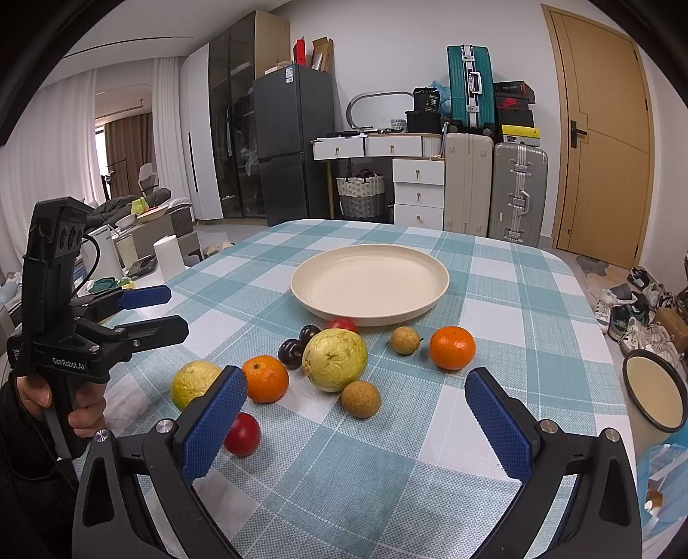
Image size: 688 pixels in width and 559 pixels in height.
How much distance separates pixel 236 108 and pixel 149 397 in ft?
10.137

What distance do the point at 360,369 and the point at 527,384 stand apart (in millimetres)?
164

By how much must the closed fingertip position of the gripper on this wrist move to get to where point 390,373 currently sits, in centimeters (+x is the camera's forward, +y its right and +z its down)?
(11.1, 3.0, 3.4)

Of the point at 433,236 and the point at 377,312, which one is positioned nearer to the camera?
the point at 377,312

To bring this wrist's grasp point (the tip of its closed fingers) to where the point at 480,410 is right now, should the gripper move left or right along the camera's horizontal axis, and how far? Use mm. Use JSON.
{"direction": "right", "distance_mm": 48}

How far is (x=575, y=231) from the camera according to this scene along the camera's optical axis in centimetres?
162.0

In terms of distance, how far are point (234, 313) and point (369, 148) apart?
175.6 cm

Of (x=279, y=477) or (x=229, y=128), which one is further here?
(x=229, y=128)

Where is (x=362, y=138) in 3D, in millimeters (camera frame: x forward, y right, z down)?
(1662, 43, -1153)

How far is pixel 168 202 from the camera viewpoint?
1.551 metres

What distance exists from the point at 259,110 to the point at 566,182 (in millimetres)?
2715

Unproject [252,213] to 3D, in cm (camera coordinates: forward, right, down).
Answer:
(271.1, -117.6, -95.9)

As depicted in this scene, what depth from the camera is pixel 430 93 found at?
4.631 ft

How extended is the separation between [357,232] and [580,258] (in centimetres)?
216.2

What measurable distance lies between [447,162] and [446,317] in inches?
61.85

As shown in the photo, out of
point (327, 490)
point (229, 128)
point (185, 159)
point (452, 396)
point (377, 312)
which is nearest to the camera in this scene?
point (327, 490)

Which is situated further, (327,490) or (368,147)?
(368,147)

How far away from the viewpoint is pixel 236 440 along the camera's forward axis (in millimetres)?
155

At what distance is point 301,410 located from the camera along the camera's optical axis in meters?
0.208

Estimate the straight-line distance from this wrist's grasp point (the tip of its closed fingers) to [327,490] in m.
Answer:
0.100

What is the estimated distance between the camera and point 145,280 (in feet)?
2.384

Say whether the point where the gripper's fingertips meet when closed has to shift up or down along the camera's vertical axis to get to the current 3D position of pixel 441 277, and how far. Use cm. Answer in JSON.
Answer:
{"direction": "up", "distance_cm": 6.4}

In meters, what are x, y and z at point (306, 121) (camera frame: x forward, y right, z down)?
(1.796, -0.412, -1.455)

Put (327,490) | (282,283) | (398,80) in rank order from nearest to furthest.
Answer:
(327,490) < (282,283) < (398,80)

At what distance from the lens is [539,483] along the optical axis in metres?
0.040

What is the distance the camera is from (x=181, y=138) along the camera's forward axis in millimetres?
2594

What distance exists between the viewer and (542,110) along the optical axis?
4.089 ft
